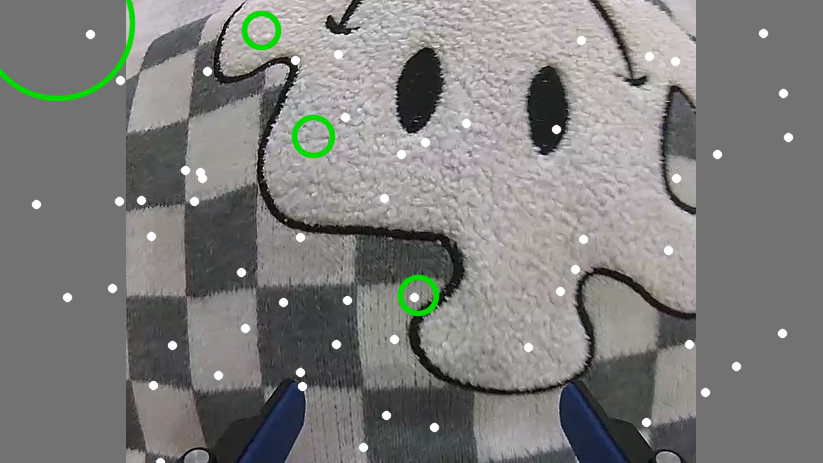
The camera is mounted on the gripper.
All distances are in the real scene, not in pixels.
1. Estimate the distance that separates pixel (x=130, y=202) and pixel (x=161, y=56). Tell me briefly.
It comes to 91 mm.
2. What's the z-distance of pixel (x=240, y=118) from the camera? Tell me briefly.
That's 158 mm.
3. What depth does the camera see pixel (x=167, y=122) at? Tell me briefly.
About 162 mm from the camera.
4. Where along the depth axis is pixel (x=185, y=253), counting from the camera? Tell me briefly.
Maybe 154 mm.
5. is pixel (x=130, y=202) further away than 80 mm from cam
Yes.
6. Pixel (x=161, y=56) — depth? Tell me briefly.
About 167 mm.
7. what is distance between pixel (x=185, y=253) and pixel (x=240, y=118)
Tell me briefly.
I'd say 69 mm.
